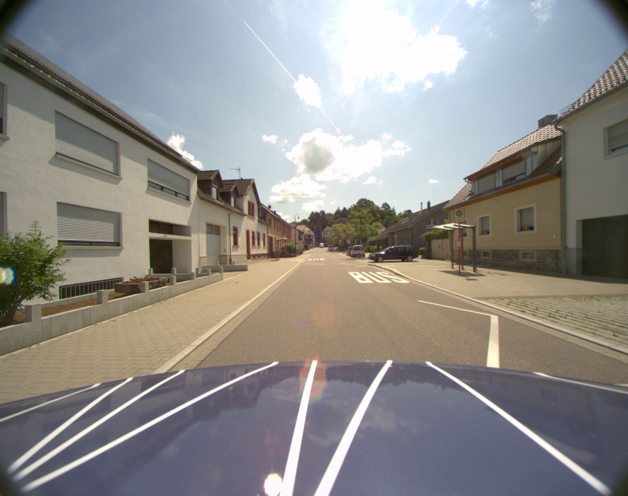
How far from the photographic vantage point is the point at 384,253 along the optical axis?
816 inches

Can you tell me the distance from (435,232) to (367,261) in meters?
9.57

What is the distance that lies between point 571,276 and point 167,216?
59.4 ft

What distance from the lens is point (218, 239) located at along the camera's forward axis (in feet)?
60.3

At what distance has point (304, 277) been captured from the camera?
1237cm

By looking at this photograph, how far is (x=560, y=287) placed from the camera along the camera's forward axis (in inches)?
264

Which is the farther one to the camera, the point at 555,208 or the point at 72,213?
the point at 555,208

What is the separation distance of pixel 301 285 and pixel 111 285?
292 inches

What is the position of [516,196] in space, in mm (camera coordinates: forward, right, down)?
(13072, 11992, -3073)

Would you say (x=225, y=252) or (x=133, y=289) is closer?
(x=133, y=289)

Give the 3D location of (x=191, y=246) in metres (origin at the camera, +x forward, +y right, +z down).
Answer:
(13.77, -7.61, -0.10)

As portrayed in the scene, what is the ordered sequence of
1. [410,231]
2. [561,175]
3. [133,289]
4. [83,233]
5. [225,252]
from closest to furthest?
1. [133,289]
2. [83,233]
3. [561,175]
4. [225,252]
5. [410,231]

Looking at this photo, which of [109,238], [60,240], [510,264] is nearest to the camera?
[60,240]

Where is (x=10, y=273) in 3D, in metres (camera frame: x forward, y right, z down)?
(4.03, -5.50, 0.47)

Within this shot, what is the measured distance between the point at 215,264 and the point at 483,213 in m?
20.6

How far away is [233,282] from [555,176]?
1647 centimetres

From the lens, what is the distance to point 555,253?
35.9 feet

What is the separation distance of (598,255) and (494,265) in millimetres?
3724

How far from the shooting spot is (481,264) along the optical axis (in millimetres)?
13347

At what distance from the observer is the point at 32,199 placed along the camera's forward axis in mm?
6400

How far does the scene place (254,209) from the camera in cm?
2624

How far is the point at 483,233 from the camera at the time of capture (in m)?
15.8

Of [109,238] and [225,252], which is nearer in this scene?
[109,238]
